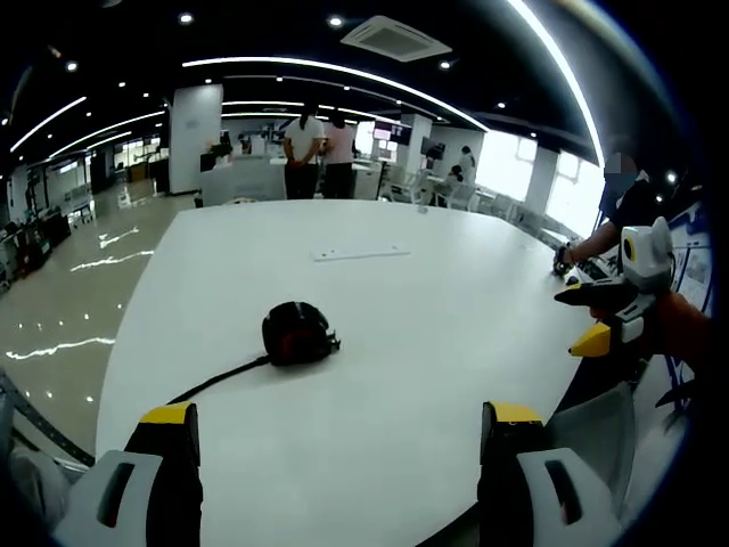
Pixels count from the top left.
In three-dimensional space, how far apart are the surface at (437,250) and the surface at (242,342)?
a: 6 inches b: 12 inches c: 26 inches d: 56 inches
c
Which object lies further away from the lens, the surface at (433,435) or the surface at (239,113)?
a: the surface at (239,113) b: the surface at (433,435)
a
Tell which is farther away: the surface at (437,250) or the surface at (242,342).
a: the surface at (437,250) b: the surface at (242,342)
a
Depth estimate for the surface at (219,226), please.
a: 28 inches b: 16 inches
a
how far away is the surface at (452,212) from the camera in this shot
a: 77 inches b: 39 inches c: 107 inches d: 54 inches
d
